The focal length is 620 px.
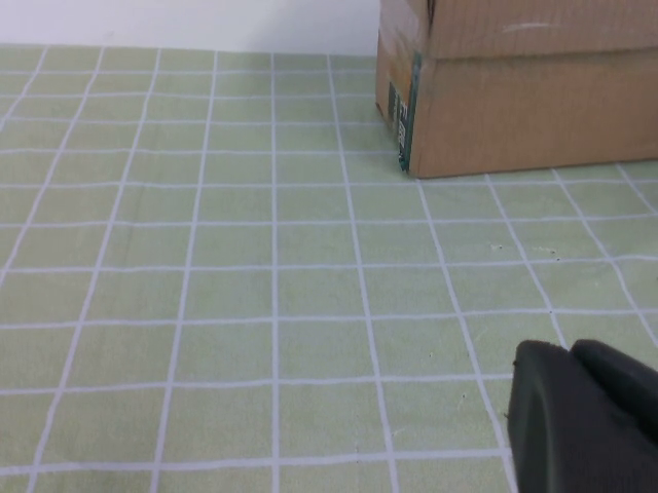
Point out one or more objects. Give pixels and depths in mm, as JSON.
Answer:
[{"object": "box", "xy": [515, 92], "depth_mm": 385}]

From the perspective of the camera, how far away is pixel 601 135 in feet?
1.37

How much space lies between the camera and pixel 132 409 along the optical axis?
280 mm

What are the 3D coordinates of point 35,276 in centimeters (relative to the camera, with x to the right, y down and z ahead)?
(-15.7, 0.9, 34.2)

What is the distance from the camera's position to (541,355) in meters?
0.10

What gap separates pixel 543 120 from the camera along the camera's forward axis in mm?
402

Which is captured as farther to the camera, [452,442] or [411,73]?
[411,73]

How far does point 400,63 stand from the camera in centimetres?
41.2

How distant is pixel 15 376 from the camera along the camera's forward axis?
0.29 metres

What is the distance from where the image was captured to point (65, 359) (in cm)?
30.0

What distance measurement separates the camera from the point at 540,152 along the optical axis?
419 millimetres

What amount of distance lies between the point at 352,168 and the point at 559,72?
0.466 feet

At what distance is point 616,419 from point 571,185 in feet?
1.21

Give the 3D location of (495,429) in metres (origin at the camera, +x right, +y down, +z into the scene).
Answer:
(0.075, 0.075, 0.278)

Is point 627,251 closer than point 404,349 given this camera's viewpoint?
No

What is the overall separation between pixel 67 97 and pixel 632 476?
50.9 cm

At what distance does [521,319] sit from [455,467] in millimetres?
98

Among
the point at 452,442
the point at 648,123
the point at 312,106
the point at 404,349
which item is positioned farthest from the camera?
the point at 312,106
